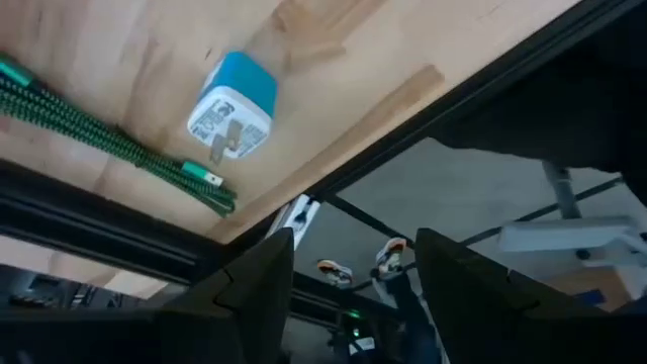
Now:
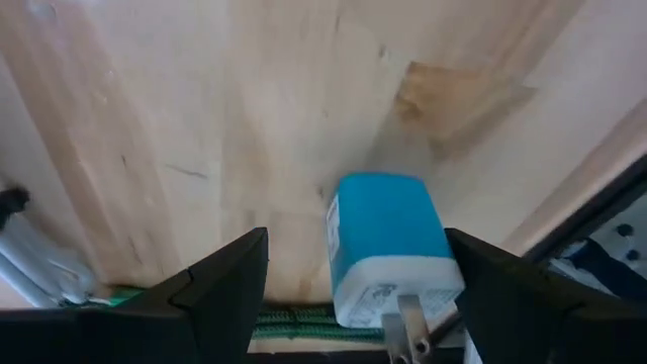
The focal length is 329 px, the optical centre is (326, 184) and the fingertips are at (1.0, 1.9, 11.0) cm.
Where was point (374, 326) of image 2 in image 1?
[207, 144]
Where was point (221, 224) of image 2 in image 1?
[126, 42]
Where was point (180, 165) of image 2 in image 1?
out of view
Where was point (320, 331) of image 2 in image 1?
[163, 171]
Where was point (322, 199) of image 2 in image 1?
[207, 61]
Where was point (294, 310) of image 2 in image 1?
[146, 154]
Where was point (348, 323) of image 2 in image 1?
[193, 130]
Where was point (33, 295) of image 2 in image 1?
out of view
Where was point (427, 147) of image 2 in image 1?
[282, 56]
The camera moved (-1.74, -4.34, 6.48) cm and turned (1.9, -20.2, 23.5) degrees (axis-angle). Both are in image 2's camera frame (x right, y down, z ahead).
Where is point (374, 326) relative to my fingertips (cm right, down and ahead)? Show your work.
Same point in image 1: (207, 144)
Lens distortion: small
Without the rotation = (207, 144) rotated by (-1.9, 20.2, -23.5) degrees = (321, 182)
Disparity in y = 182 - 326 = -144 px
Pixels from centre = 182 - 184 = -2 px
Depth = (focal length * move down - pixels from centre * move ahead) / disparity = (329 * (-4.34) - (-2) * 6.48) / (-144) = (-1427.86 - (-12.96)) / (-144) = -1414.9 / (-144) = 9.8 cm
Right of the camera = (x - centre x) * depth / focal length = (374 - 326) * 9.8 / 329 = 1.4 cm
Down from the camera = (y - centre y) * depth / focal length = (326 - 184) * 9.8 / 329 = 4.2 cm
Offset = (right, down, depth) - fingertips = (1.4, 4.2, 9.8) - (1.0, 1.9, 11.0) = (0.4, 2.3, -1.2) cm
If I closed now, would that point be between the fingertips? no
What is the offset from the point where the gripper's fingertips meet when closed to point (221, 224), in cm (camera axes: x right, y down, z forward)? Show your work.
Same point in image 1: (126, 42)
Lens distortion: small
Without the rotation = (126, 42) rotated by (-1.9, 20.2, -23.5) degrees = (230, 130)
Disparity in y = 130 - 224 = -94 px
Pixels from centre = 130 - 184 = -54 px
Depth = (focal length * move down - pixels from centre * move ahead) / disparity = (329 * (-4.34) - (-54) * 6.48) / (-94) = (-1427.86 - (-349.92)) / (-94) = -1077.94 / (-94) = 11.5 cm
Right of the camera = (x - centre x) * depth / focal length = (221 - 326) * 11.5 / 329 = -3.7 cm
Down from the camera = (y - centre y) * depth / focal length = (224 - 184) * 11.5 / 329 = 1.4 cm
Offset = (right, down, depth) - fingertips = (-3.7, 1.4, 11.5) - (1.0, 1.9, 11.0) = (-4.7, -0.5, 0.5) cm
If I closed now, would that point be between the fingertips? maybe
